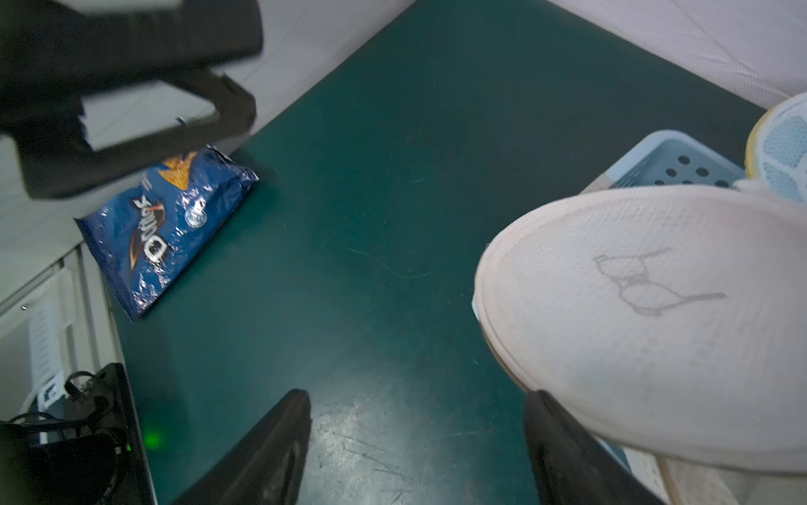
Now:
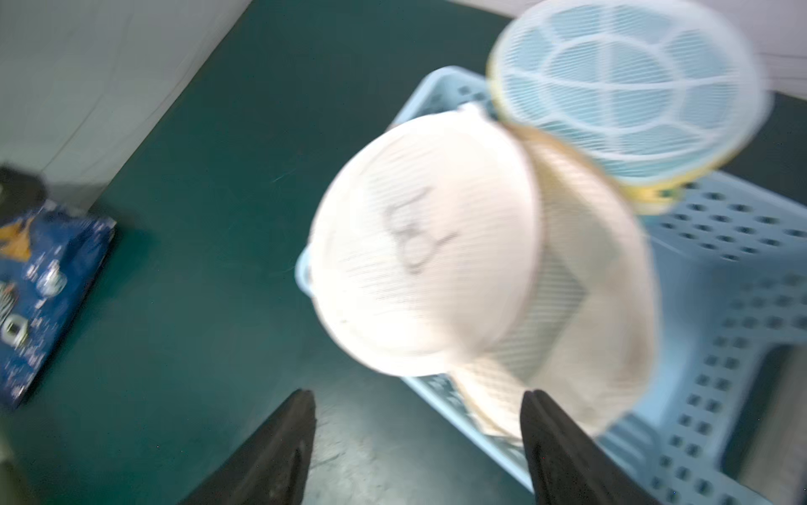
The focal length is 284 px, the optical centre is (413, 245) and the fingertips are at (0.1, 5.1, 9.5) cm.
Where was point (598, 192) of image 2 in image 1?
out of view
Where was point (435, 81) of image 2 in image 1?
[658, 142]
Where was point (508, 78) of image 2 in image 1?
[768, 168]
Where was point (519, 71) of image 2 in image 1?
[779, 164]
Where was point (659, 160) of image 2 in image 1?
out of view
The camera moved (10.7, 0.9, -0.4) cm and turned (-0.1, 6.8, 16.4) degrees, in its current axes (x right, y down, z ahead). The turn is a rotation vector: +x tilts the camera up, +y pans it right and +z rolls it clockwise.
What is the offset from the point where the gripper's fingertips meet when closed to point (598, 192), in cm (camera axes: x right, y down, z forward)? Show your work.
In image 1: out of view, so can't triangulate
Depth by eye: about 16.0 cm
Right of the camera: about 10.4 cm
Down from the camera: about -2.8 cm
Offset = (right, down, depth) - fingertips = (10.4, -2.8, 16.0) - (0.1, 5.1, 9.5) = (10.3, -7.9, 6.5) cm
Between the fingers? no
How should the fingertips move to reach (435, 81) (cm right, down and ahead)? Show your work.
In image 1: (658, 142)
Lens distortion: small
Corrected for the turn = (658, 142) rotated by (0.1, -6.8, -16.4) degrees = (570, 95)
Disparity in x = 570 - 435 = 135 px
Pixels from centre = 570 - 413 = 157 px
Depth = (focal length * move right - pixels from centre * move ahead) / disparity = (284 * 10.7 - 157 * (-0.4)) / 135 = (3038.8 - (-62.8)) / 135 = 3101.6 / 135 = 23.0 cm
Right of the camera: about 1.7 cm
Down from the camera: about -12.4 cm
Offset = (right, down, depth) - fingertips = (1.7, -12.4, 23.0) - (0.1, 5.1, 9.5) = (1.6, -17.5, 13.5) cm
Between the fingers? no
